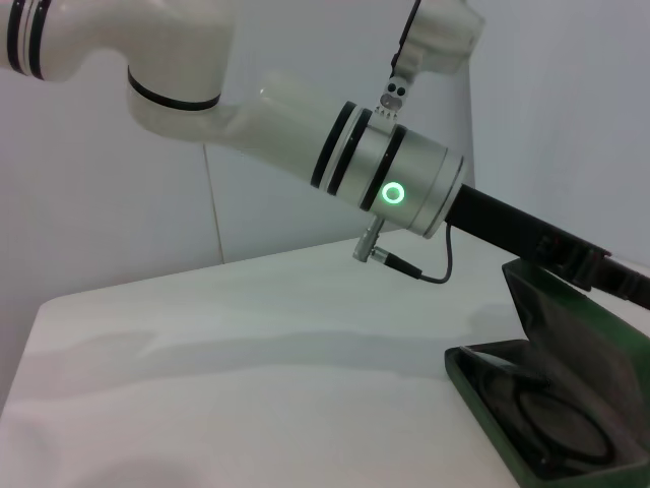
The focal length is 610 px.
distance from the case located at (482, 390) to the surface at (76, 177) (centimeters): 51.0
the surface at (375, 86) vs the surface at (250, 383) nearer: surface at (250, 383)
straight-line distance the surface at (250, 383) to the surface at (375, 86) (centimeters): 47.1
the case located at (482, 390) depth (from camera) (centimeters): 42.7
